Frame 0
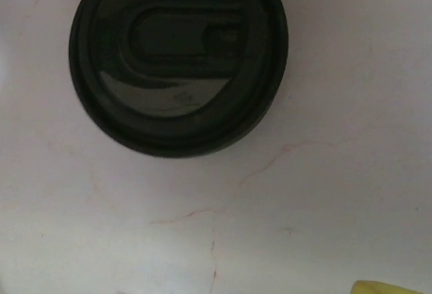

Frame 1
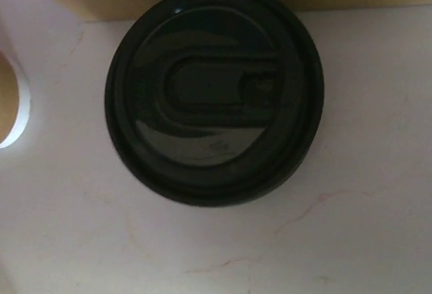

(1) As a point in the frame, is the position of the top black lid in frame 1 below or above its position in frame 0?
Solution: Below.
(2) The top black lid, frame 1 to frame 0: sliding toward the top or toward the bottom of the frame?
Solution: Toward the top.
